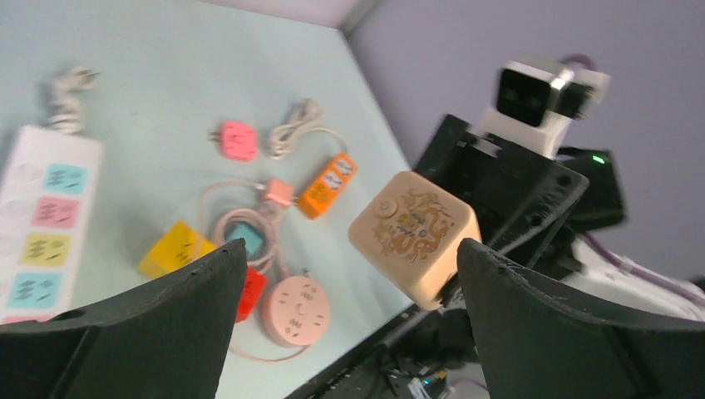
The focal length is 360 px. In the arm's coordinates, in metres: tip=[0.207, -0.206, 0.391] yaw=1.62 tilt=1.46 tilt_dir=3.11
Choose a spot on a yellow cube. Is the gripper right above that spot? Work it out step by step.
Yellow cube: at (175, 251)
Spot straight below the gripper: (146, 357)
Offset right in the picture ≈ -0.012 m (measured parallel to the ground, though from here the point appears right of the landing spot)
Offset up in the picture ≈ 0.108 m
Picture right, in the arm's axes = (cos(yaw), sin(yaw)) = (cos(1.62), sin(1.62)) = (-0.049, 0.999)
Picture up, in the arm's axes = (-sin(yaw), cos(yaw)) = (-0.999, -0.049)
Move = offset right × picture right + offset up × picture up = -0.012 × (-0.049, 0.999) + 0.108 × (-0.999, -0.049) = (-0.107, -0.017) m
Target = tip + move = (0.207, -0.206) + (-0.107, -0.017) = (0.100, -0.223) m
Length of the move = √((-0.107)² + (-0.017)²) = 0.108 m
Lined up (within 0.02 m)? 0.108 ≥ 0.02, so no
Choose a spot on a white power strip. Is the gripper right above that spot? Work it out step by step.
White power strip: at (47, 191)
Spot straight below the gripper: (146, 357)
Offset right in the picture ≈ -0.149 m
Offset up in the picture ≈ 0.150 m
Picture right, in the arm's axes = (cos(yaw), sin(yaw)) = (cos(1.62), sin(1.62)) = (-0.049, 0.999)
Picture up, in the arm's axes = (-sin(yaw), cos(yaw)) = (-0.999, -0.049)
Move = offset right × picture right + offset up × picture up = -0.149 × (-0.049, 0.999) + 0.150 × (-0.999, -0.049) = (-0.143, -0.156) m
Target = tip + move = (0.207, -0.206) + (-0.143, -0.156) = (0.064, -0.362) m
Length of the move = √((-0.143)² + (-0.156)²) = 0.212 m
Lined up (within 0.02 m)? 0.212 ≥ 0.02, so no
